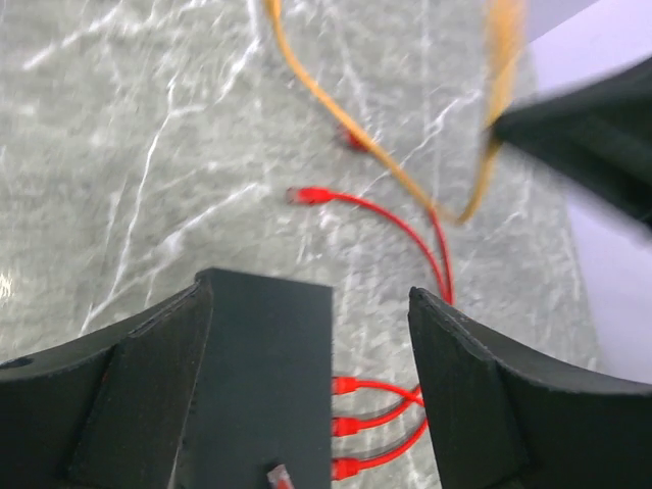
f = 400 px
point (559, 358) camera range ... 57 centimetres
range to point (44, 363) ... 7 centimetres
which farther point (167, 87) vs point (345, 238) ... point (345, 238)
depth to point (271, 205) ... 32 centimetres
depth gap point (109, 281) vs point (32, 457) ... 17 centimetres
